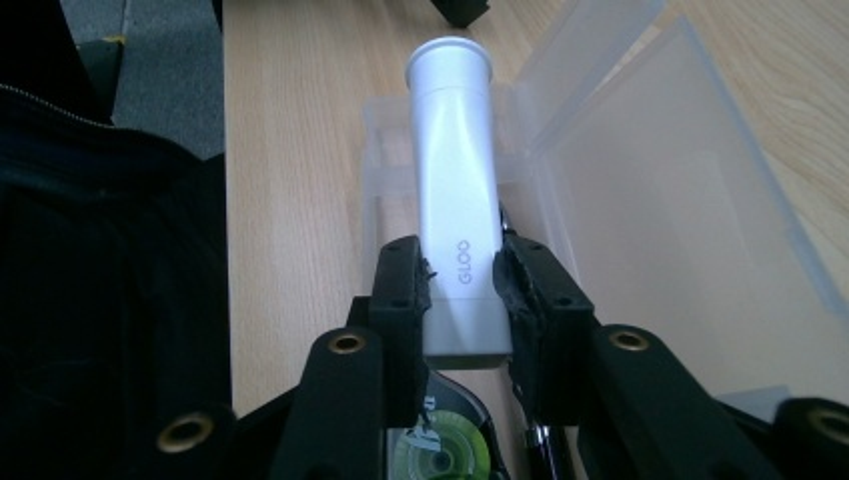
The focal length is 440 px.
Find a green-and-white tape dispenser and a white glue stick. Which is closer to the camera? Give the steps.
Green-and-white tape dispenser: at (441, 455), depth ≈ 13.9 cm
White glue stick: at (455, 201), depth ≈ 11.3 cm
Comparison: 11.3 < 13.9
Closer: white glue stick
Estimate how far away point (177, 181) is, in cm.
32.1
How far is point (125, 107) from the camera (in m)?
1.114
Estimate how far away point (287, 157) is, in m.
0.217
